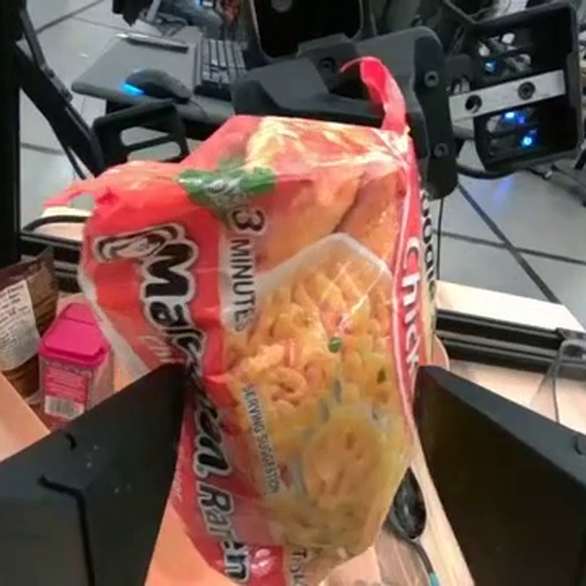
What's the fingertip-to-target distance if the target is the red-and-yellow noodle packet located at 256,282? 0.025 meters.
